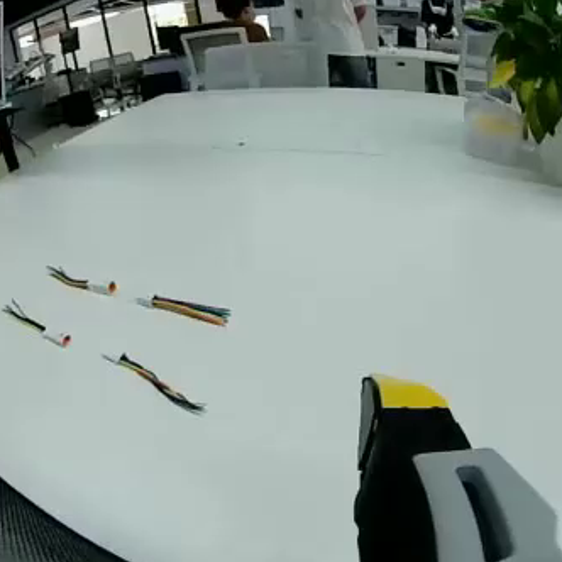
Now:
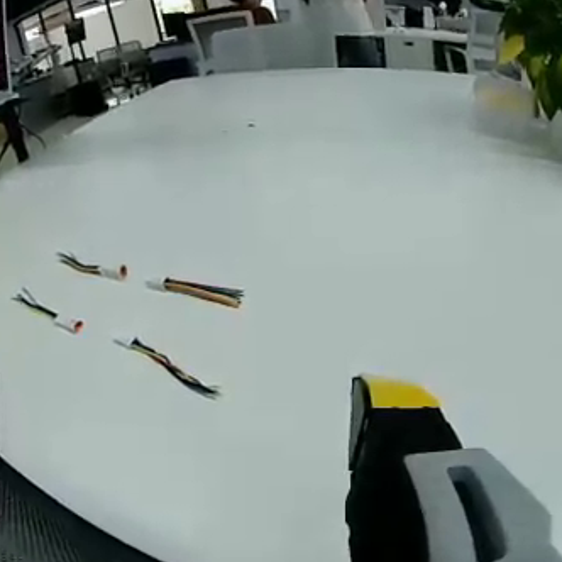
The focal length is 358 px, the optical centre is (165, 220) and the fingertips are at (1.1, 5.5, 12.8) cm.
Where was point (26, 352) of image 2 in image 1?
[14, 363]
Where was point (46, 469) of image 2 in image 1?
[34, 480]
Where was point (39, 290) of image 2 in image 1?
[28, 303]
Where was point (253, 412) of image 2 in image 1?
[240, 429]
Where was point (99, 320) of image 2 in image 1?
[87, 335]
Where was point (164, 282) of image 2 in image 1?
[152, 299]
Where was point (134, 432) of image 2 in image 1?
[121, 446]
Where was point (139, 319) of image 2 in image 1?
[127, 334]
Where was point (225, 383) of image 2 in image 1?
[211, 400]
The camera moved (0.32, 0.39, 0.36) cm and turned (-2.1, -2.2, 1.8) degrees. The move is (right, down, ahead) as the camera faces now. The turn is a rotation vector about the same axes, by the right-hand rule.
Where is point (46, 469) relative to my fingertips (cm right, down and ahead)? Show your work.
In image 1: (34, 480)
Lens distortion: too large to triangulate
Depth ≈ 17.2 cm
Right of the camera ≈ -7.3 cm
Down from the camera ≈ 15.3 cm
From the fingertips = (right, down, depth) - fingertips = (-7.3, 15.3, 17.2) - (1.1, 5.5, 12.8) = (-8.4, 9.8, 4.4) cm
Is that point where the fingertips would close? no
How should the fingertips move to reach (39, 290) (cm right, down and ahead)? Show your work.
In image 1: (28, 303)
Lens distortion: too large to triangulate
Depth ≈ 33.4 cm
Right of the camera ≈ -12.5 cm
Down from the camera ≈ 6.9 cm
From the fingertips = (right, down, depth) - fingertips = (-12.5, 6.9, 33.4) - (1.1, 5.5, 12.8) = (-13.6, 1.4, 20.6) cm
Is that point where the fingertips would close? no
